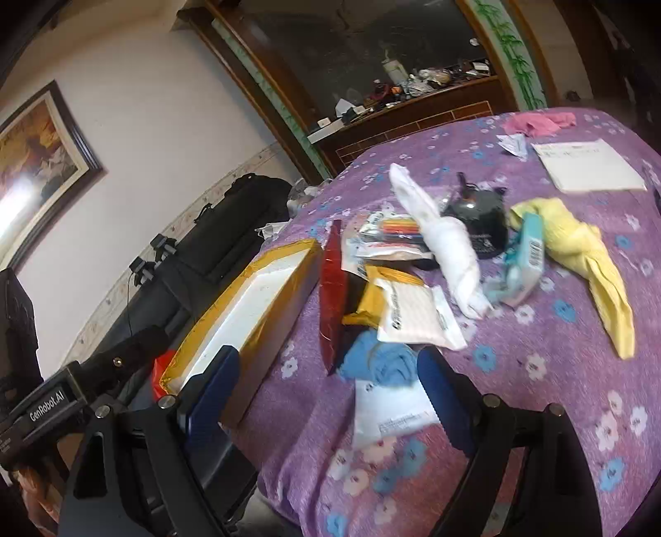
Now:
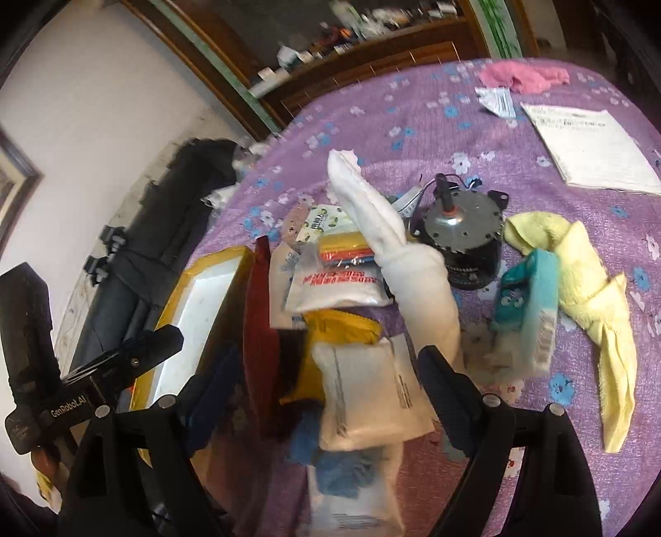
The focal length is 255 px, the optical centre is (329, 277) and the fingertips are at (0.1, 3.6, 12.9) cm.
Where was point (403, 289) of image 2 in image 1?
[439, 241]
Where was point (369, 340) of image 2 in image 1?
[416, 283]
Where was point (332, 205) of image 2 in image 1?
[386, 212]
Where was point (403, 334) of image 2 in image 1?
[439, 285]
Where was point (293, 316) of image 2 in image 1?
[358, 268]
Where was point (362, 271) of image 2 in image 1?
[410, 242]
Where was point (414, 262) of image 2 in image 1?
[446, 224]
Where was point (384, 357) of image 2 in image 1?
[426, 295]
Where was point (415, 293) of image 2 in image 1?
[447, 243]
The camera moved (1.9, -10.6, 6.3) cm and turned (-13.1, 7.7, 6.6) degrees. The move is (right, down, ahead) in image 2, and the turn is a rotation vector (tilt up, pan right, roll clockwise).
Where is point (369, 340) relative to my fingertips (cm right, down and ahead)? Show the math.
In image 1: (416, 283)
Lens distortion: small
Corrected for the turn = (416, 283) rotated by (13.1, -7.7, -6.6) degrees = (378, 217)
Shift in y = 217 - 340 = -123 px
Pixels from centre = 217 - 277 = -60 px
Depth = (focal length * move down - pixels from centre * move ahead) / shift = (255 * (-10.6) - (-60) * 6.3) / (-123) = (-2703 - (-378)) / (-123) = -2325 / (-123) = 18.9 cm
Right of the camera ≈ 3.1 cm
Down from the camera ≈ 4.8 cm
Offset = (right, down, depth) - fingertips = (3.1, 4.8, 18.9) - (0.1, 3.6, 12.9) = (3.0, 1.2, 6.0) cm
Would closing now pinch that exact spot? no
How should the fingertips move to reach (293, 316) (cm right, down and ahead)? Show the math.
In image 1: (358, 268)
Lens distortion: small
Corrected for the turn = (358, 268) rotated by (13.1, -7.7, -6.6) degrees = (319, 207)
Shift in y = 207 - 316 = -109 px
Pixels from centre = 207 - 277 = -70 px
Depth = (focal length * move down - pixels from centre * move ahead) / shift = (255 * (-10.6) - (-70) * 6.3) / (-109) = (-2703 - (-441)) / (-109) = -2262 / (-109) = 20.8 cm
Right of the camera = (x - centre x) * depth / focal length = (293 - 329) * 20.8 / 255 = -2.9 cm
Down from the camera = (y - centre y) * depth / focal length = (316 - 277) * 20.8 / 255 = 3.2 cm
Offset = (right, down, depth) - fingertips = (-2.9, 3.2, 20.8) - (0.1, 3.6, 12.9) = (-3.0, -0.4, 7.9) cm
Would closing now pinch that exact spot? no
